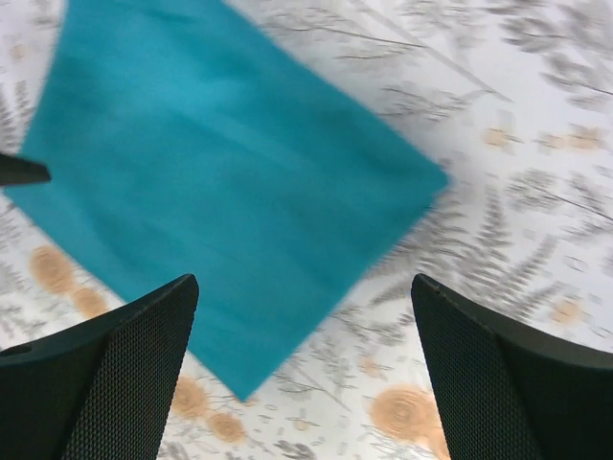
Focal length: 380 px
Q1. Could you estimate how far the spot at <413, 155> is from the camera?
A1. From where the picture was taken, the spot at <413, 155> is about 20.5 cm away.

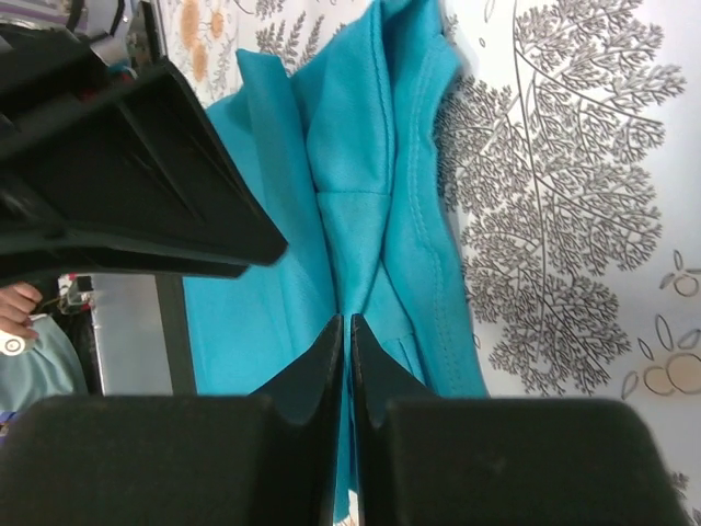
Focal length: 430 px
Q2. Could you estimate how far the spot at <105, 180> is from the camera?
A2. From where the picture was taken, the spot at <105, 180> is about 13.8 cm away.

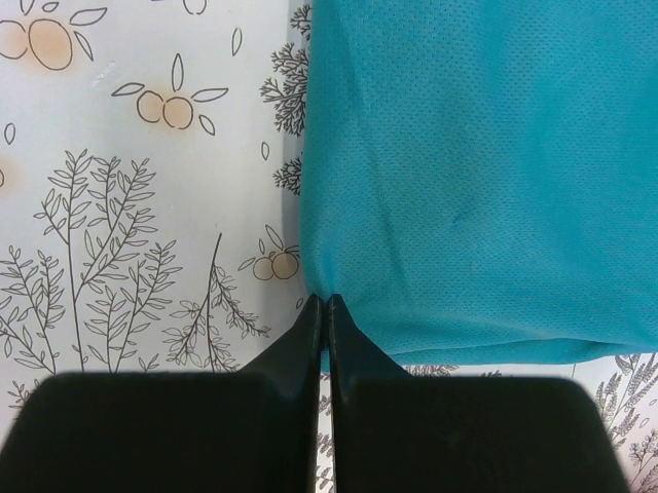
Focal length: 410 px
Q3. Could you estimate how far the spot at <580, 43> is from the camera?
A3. From where the picture was taken, the spot at <580, 43> is about 13.2 cm away.

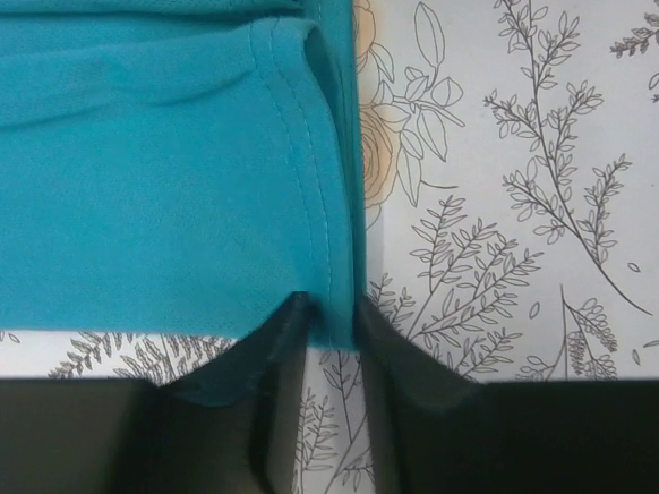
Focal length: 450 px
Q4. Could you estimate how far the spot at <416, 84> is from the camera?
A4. From where the picture was taken, the spot at <416, 84> is about 14.3 cm away.

